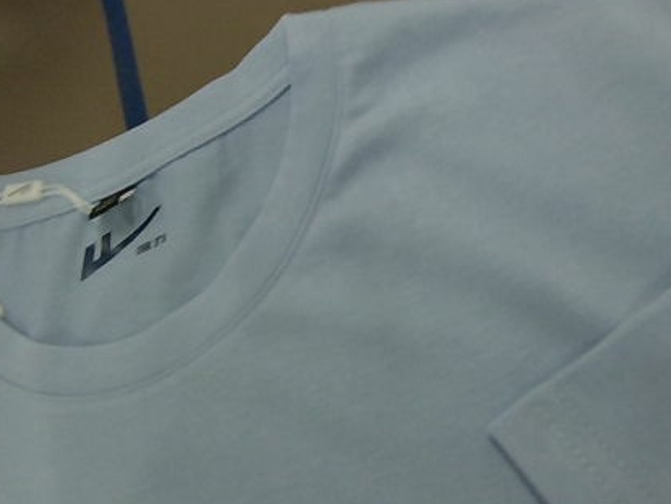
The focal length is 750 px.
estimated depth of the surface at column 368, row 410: 221 millimetres
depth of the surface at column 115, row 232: 272 millimetres
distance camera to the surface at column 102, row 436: 250 millimetres
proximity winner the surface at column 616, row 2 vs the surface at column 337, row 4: The surface at column 616, row 2
